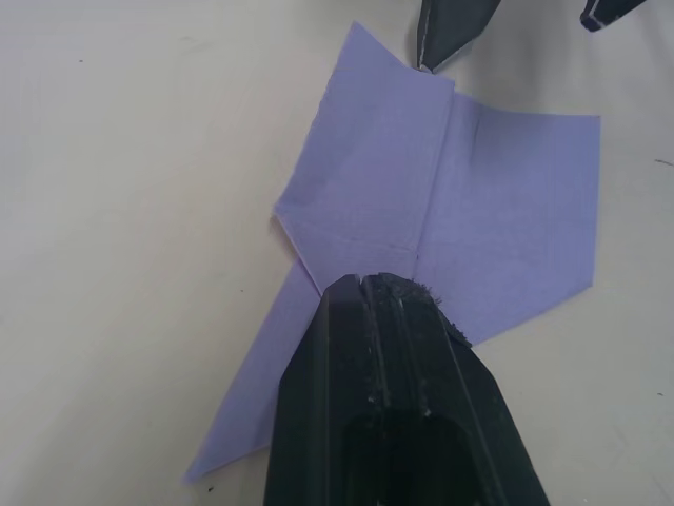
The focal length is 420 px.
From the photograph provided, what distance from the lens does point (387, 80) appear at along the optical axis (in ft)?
0.426

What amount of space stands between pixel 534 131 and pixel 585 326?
0.065m

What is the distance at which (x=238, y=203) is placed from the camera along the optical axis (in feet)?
0.365

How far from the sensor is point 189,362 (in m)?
0.090

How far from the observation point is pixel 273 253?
0.105 meters

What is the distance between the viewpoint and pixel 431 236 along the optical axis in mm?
106

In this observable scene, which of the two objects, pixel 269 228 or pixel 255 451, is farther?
pixel 269 228

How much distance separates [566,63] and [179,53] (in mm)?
146

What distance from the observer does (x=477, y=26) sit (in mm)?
136

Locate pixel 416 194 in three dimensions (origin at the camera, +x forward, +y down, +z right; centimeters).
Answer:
(11.2, -1.6, 2.1)

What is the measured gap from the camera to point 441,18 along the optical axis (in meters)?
0.132

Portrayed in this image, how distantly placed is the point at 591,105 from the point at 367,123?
0.300ft

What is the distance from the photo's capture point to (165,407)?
0.086 metres

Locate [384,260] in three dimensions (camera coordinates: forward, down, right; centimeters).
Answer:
(10.0, 0.2, 1.1)

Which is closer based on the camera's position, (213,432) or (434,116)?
(213,432)

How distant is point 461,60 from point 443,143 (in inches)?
2.01

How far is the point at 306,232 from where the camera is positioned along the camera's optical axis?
0.101m

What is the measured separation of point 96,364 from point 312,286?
0.050m

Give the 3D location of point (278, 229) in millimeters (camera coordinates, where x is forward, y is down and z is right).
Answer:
(109, -6, -15)

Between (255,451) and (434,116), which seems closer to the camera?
(255,451)

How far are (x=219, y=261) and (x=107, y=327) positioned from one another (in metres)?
0.029
